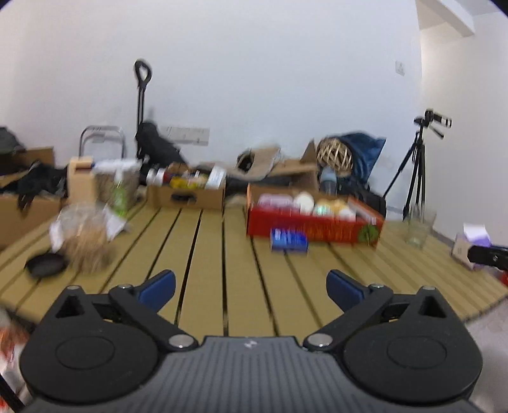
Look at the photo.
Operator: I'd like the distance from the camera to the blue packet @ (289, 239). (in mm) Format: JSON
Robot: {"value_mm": 469}
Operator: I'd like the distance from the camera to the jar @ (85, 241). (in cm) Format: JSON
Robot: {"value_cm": 29.1}
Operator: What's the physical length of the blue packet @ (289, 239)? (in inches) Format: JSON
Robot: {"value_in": 3.1}
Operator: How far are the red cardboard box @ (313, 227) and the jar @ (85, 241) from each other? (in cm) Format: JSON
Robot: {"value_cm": 43.9}
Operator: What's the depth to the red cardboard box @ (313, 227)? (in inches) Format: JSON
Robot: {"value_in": 19.9}
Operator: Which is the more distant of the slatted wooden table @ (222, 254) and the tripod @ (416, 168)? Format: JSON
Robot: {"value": "tripod"}
